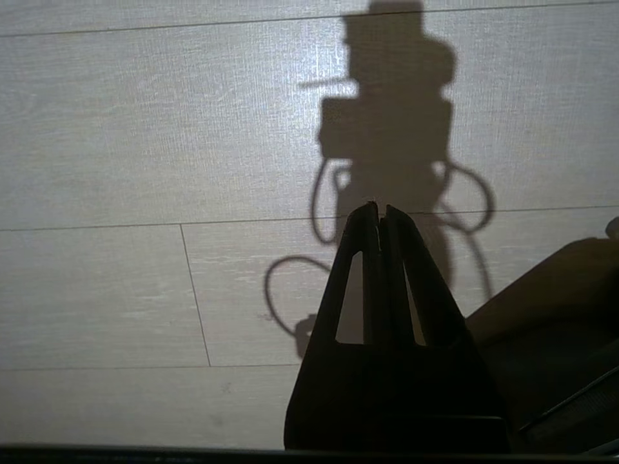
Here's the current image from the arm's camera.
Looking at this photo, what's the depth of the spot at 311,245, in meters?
I'd estimate 0.476 meters.
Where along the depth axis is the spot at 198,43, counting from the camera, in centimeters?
41.1 centimeters from the camera.
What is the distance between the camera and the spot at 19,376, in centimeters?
Estimated at 59.0 centimeters.
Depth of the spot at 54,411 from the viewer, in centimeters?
Maybe 60.8 centimeters.
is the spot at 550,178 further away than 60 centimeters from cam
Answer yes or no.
No
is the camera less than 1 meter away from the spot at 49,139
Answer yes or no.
Yes
